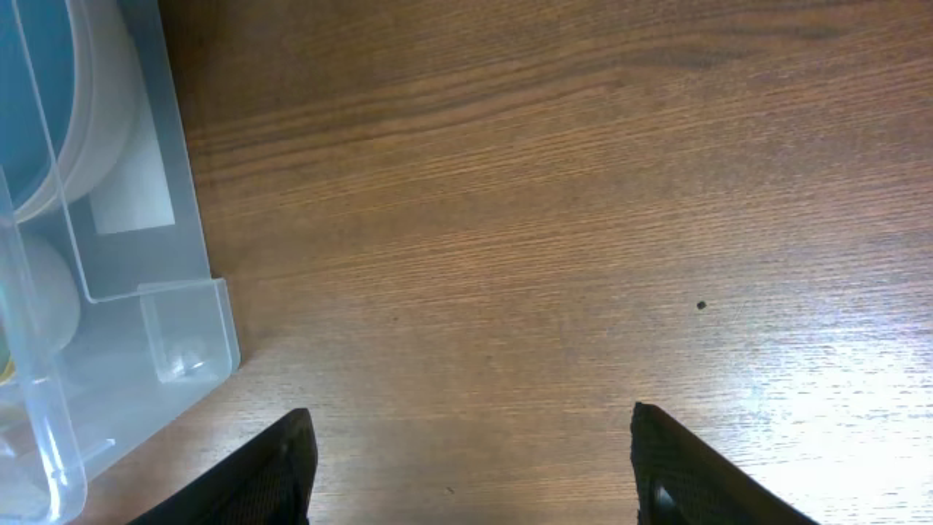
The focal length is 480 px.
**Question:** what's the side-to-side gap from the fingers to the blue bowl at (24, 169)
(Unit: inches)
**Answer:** left 9.9in

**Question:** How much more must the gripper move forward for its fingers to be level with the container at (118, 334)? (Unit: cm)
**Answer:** 18.3cm

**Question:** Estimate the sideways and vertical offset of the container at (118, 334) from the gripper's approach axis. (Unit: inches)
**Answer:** left 8.8in, then down 3.9in

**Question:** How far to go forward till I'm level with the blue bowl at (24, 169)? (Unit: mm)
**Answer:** 190mm

